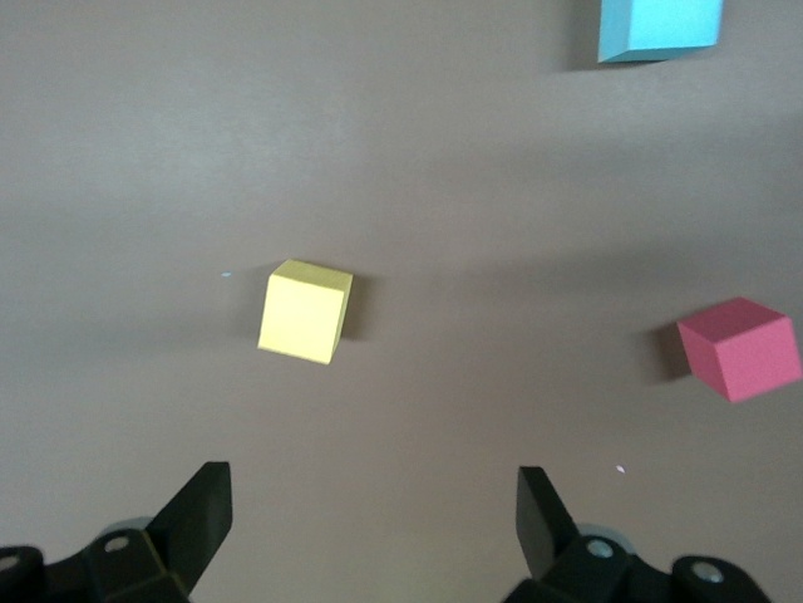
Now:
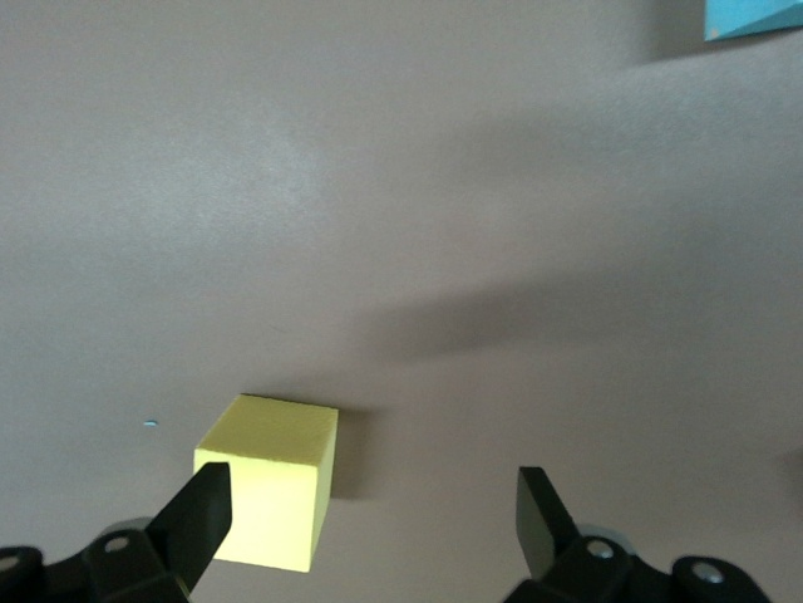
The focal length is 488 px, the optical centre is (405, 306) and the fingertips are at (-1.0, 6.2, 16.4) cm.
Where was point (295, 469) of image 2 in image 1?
[330, 291]
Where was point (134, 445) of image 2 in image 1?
[214, 288]
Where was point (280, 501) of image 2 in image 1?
[317, 311]
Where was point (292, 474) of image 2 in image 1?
[327, 294]
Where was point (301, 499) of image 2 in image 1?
[330, 310]
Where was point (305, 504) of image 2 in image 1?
[333, 314]
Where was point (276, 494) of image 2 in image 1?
[316, 306]
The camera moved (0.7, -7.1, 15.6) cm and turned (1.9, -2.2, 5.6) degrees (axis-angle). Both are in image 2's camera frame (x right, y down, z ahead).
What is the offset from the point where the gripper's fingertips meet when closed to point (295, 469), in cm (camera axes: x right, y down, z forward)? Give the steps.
Match in image 1: (330, 291)
Lens distortion: small
Corrected for the turn = (330, 291) rotated by (-1.9, 2.2, -5.6) degrees = (349, 314)
Shift in y = 314 − 469 = -155 px
Pixels from centre = 314 − 306 = 8 px
Depth = (focal length × move down − pixels from centre × move ahead) ÷ shift = (488 × (-7.1) − 8 × 15.6) ÷ (-155) = (-3464.8 − 124.8) ÷ (-155) = -3589.6 ÷ (-155) = 23.2 cm
Right of the camera = (x − centre x) × depth ÷ focal length = (295 − 405) × 23.2 ÷ 488 = -5.2 cm
Down from the camera = (y − centre y) × depth ÷ focal length = (469 − 306) × 23.2 ÷ 488 = 7.7 cm
From the fingertips = (right, down, depth) − fingertips = (-5.2, 7.7, 23.2) − (-1.0, 6.2, 16.4) = (-4.2, 1.5, 6.8) cm
Between the fingers? no
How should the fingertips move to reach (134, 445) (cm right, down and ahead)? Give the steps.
Match in image 1: (214, 288)
Lens distortion: small
Corrected for the turn = (214, 288) rotated by (-1.9, 2.2, -5.6) degrees = (235, 322)
Shift in y = 322 − 445 = -123 px
Pixels from centre = 322 − 306 = 16 px
Depth = (focal length × move down − pixels from centre × move ahead) ÷ shift = (488 × (-7.1) − 16 × 15.6) ÷ (-123) = (-3464.8 − 249.6) ÷ (-123) = -3714.4 ÷ (-123) = 30.2 cm
Right of the camera ≈ -16.9 cm
Down from the camera ≈ 8.7 cm
From the fingertips = (right, down, depth) − fingertips = (-16.9, 8.7, 30.2) − (-1.0, 6.2, 16.4) = (-15.9, 2.5, 13.8) cm
Between the fingers? no
